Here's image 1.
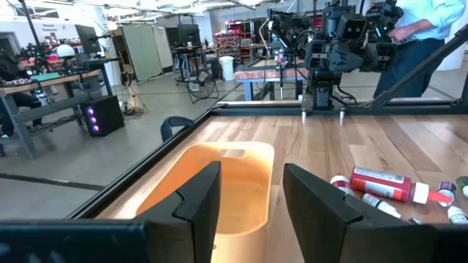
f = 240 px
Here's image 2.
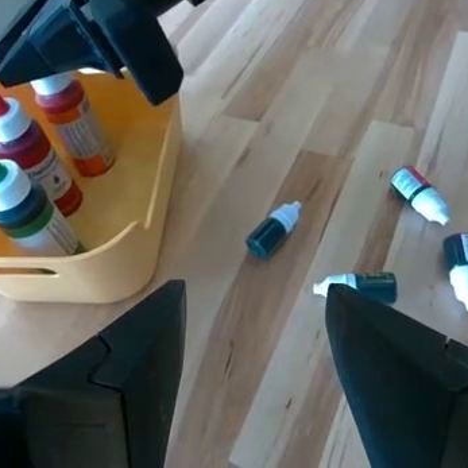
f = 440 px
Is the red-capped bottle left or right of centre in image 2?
Left.

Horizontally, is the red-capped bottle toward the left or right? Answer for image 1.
Right.

